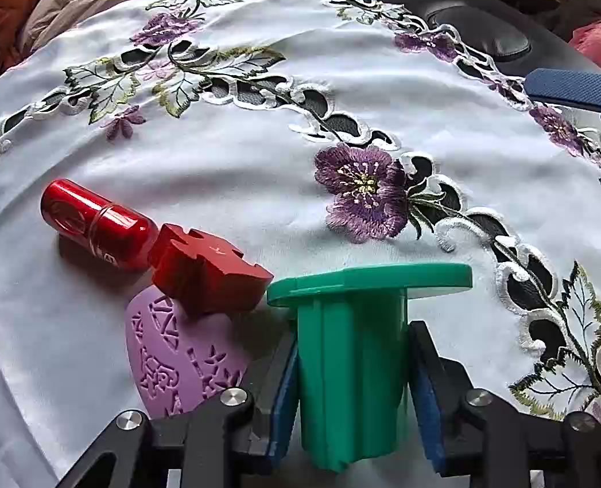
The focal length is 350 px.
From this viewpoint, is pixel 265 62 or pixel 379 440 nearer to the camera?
pixel 379 440

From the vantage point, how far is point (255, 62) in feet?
0.739

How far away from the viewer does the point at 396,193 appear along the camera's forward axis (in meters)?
0.170

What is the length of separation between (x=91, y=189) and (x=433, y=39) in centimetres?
29.4

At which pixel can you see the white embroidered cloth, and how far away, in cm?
[248,157], 17.8 cm

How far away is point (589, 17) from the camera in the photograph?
1.113 meters

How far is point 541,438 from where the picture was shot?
5.8 centimetres

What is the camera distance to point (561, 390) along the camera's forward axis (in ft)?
0.388

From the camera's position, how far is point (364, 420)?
8.8 cm

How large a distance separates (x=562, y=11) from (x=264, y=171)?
221.6 cm

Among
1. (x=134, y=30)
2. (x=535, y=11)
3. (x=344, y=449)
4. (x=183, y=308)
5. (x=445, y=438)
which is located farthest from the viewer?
(x=535, y=11)

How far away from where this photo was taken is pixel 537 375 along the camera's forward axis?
4.84 inches

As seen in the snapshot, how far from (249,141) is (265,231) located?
5.7 centimetres

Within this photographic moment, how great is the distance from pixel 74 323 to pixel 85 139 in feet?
0.379

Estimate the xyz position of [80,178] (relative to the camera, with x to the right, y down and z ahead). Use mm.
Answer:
(-126, -36, 170)

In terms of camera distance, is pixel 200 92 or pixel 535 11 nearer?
pixel 200 92

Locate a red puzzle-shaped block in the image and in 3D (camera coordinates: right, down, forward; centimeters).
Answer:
(208, 278), at (-2.9, 1.1, 10.9)

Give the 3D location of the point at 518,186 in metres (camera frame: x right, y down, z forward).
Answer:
(0.127, -0.034, 0.178)

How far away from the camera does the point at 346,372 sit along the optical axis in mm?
88

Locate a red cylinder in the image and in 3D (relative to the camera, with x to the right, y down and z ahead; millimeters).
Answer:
(96, 223), at (-87, -8, 131)
